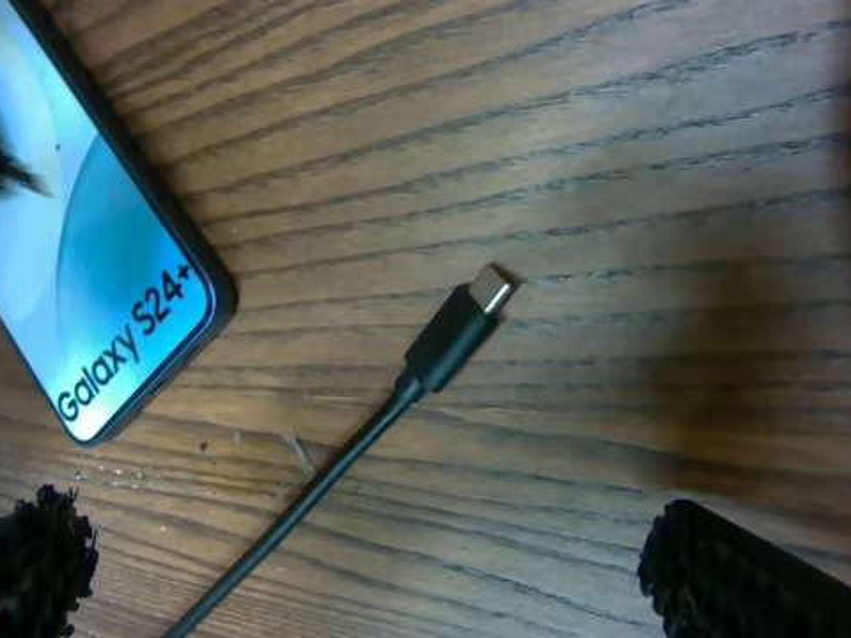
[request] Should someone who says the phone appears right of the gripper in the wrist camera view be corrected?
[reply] Yes
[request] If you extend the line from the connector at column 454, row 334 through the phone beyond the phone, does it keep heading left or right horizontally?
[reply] Left
